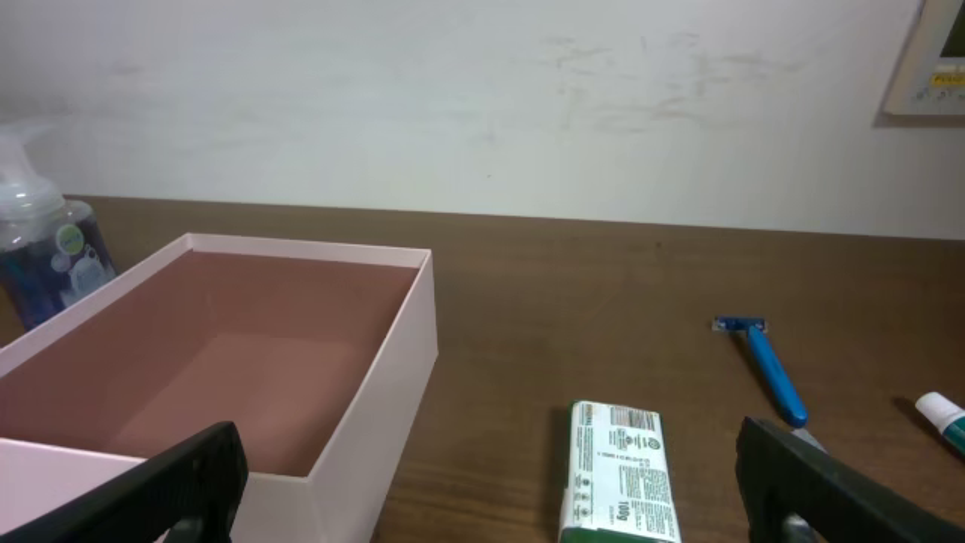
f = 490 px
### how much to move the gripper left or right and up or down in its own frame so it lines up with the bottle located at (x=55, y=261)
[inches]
13 inches left and 3 inches down

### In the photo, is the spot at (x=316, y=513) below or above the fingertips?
below

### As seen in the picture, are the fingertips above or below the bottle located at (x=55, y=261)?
below

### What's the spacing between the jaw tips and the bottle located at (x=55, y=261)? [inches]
17 inches

